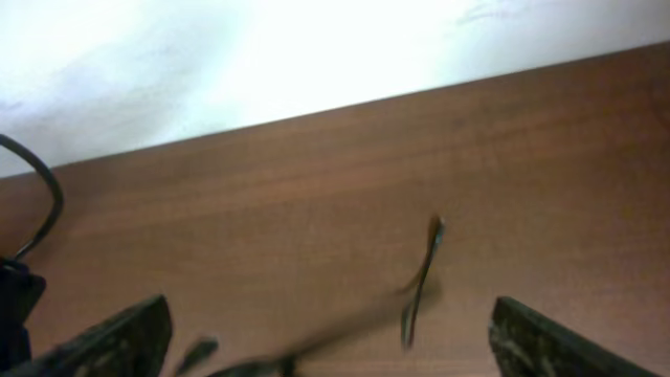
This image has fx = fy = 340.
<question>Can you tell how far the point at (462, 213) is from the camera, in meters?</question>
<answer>0.476</answer>
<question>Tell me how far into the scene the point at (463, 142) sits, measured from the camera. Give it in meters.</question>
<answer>0.508</answer>
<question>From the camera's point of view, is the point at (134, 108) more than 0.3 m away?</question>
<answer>Yes.</answer>
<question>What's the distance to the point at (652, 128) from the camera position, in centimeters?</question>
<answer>45.8</answer>
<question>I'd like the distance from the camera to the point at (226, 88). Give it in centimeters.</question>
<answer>49.7</answer>
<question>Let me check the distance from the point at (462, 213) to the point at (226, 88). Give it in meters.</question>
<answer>0.383</answer>
